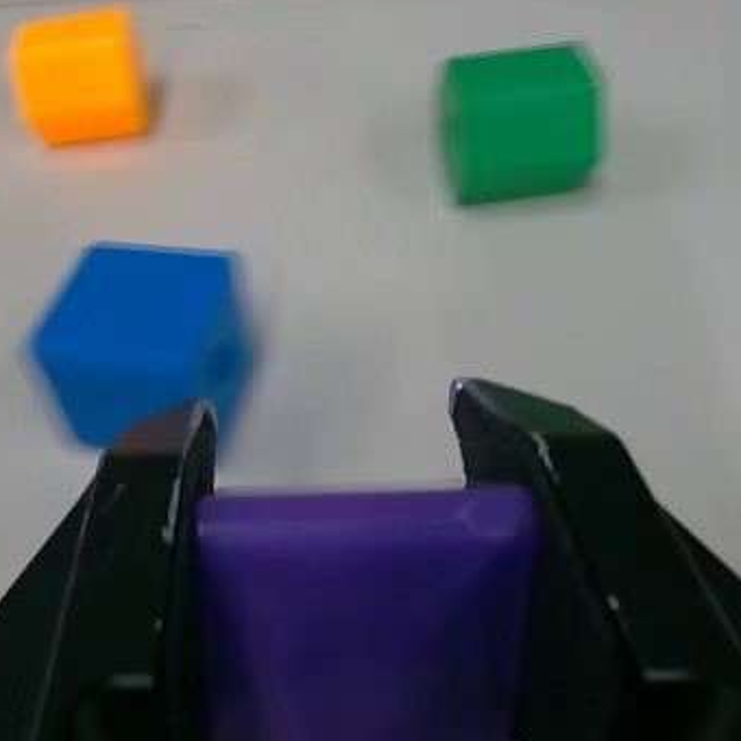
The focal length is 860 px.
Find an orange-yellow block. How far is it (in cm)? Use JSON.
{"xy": [75, 66], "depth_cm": 22.5}
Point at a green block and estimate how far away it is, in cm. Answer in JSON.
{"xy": [521, 116], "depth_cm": 18.2}
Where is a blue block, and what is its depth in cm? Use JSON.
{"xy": [144, 334], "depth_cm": 14.6}
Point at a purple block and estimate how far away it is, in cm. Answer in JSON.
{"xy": [362, 611], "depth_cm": 7.3}
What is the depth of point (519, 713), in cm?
7.5
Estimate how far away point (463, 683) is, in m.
0.075
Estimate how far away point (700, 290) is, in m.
0.173
